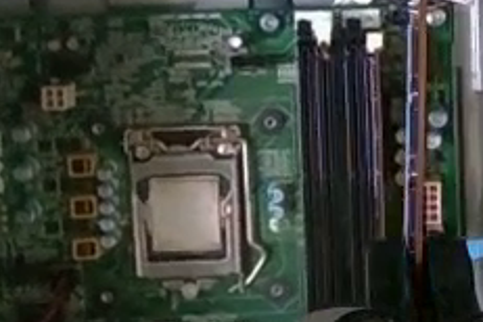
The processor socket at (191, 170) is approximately 5.0 centimeters in width.
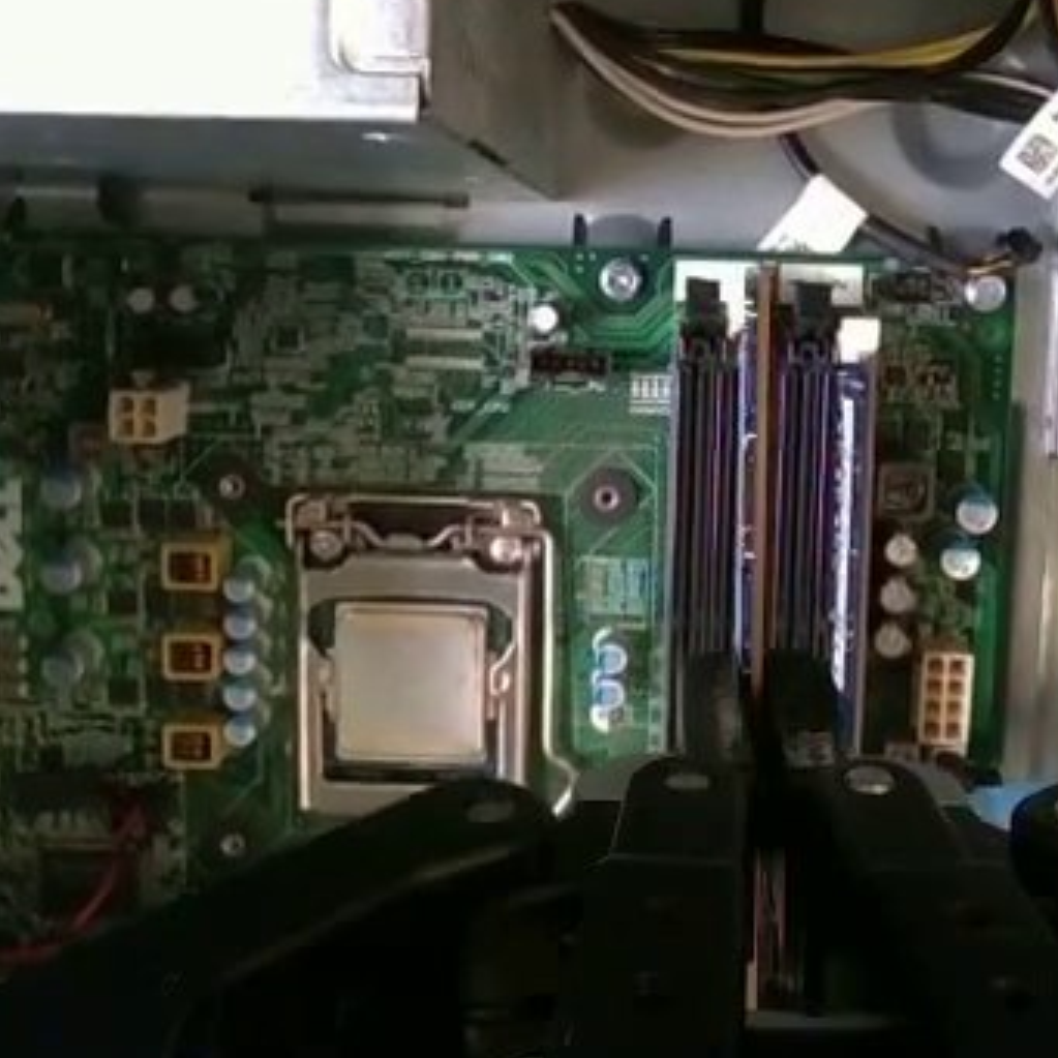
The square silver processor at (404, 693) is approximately 3.0 centimeters in width.
